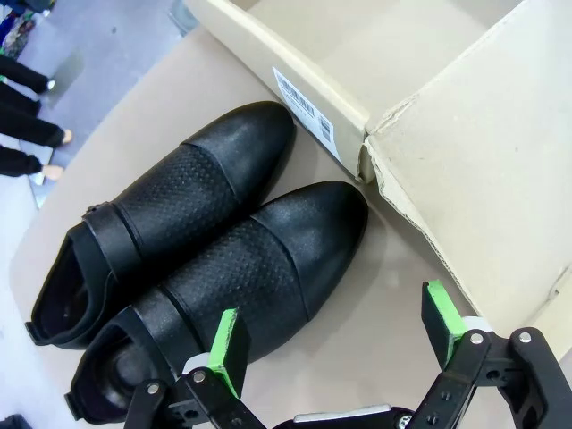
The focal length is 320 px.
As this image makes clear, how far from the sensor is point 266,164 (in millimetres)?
233

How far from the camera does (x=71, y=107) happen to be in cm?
146.6

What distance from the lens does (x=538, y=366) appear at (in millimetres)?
70

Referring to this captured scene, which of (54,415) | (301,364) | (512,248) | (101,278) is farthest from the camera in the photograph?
(54,415)

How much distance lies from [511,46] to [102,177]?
0.36 metres

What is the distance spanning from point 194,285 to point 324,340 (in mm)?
110

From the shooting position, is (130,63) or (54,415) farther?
(130,63)

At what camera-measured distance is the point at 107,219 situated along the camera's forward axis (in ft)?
0.62

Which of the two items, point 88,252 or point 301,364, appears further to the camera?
point 301,364

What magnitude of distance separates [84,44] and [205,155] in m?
2.09

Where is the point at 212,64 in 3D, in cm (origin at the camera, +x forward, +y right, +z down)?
(27.6, -7.7, -15.9)

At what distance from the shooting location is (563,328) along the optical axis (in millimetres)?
178

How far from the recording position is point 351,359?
0.773 ft

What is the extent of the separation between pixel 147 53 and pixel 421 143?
1712mm

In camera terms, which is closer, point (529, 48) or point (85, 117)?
point (529, 48)

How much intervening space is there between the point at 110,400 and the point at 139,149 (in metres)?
0.23

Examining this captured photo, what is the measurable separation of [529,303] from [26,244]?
21.55 inches

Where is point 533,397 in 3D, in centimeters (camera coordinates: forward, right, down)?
(6.6, 7.0, 4.9)

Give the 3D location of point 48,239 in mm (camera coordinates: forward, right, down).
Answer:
(310, -292, 10)

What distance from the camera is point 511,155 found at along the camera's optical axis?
0.14m

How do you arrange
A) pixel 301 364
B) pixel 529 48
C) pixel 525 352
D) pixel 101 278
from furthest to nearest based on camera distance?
pixel 301 364, pixel 101 278, pixel 529 48, pixel 525 352

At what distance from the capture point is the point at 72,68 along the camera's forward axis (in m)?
1.49

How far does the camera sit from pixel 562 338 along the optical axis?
174 millimetres
